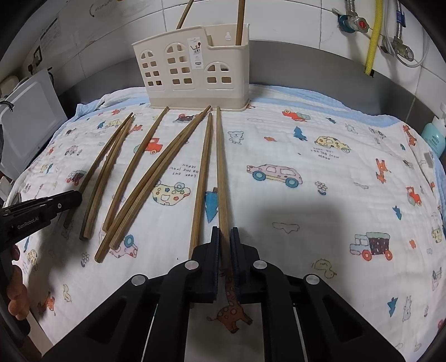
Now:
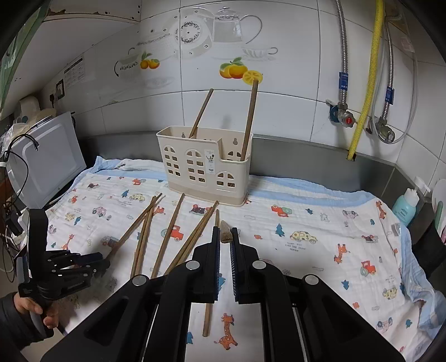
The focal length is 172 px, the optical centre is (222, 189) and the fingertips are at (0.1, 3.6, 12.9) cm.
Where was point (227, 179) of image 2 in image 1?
[220, 72]
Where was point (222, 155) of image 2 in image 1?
[211, 44]
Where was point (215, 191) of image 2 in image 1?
[206, 93]
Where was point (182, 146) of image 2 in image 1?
[161, 44]
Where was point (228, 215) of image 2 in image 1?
[225, 118]
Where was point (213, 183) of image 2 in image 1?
[202, 81]
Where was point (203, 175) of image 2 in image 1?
[189, 74]
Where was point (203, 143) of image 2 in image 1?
[186, 31]
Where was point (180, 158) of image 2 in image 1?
[160, 61]
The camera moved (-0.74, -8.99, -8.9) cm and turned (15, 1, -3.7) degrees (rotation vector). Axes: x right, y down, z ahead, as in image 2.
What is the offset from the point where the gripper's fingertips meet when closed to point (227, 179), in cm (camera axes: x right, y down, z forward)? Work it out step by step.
Same point in image 1: (220, 72)
Lens distortion: too large to triangulate
Depth: about 33.1 cm
Right of the camera = (x - centre x) * depth / focal length = (227 - 222) * 33.1 / 172 = 1.0 cm
Down from the camera = (y - centre y) * depth / focal length = (179 - 189) * 33.1 / 172 = -1.9 cm
From the fingertips = (right, down, depth) - fingertips = (1.0, -1.9, 33.1) - (0.1, 3.6, 12.9) = (0.9, -5.5, 20.2) cm
Is that point where the fingertips would close? no
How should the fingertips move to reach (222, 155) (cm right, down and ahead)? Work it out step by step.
Same point in image 1: (211, 44)
Lens distortion: too large to triangulate
Depth: about 36.6 cm
Right of the camera = (x - centre x) * depth / focal length = (222 - 222) * 36.6 / 172 = 0.0 cm
Down from the camera = (y - centre y) * depth / focal length = (155 - 189) * 36.6 / 172 = -7.2 cm
From the fingertips = (right, down, depth) - fingertips = (0.0, -7.2, 36.6) - (0.1, 3.6, 12.9) = (-0.1, -10.8, 23.7) cm
Is that point where the fingertips would close? no
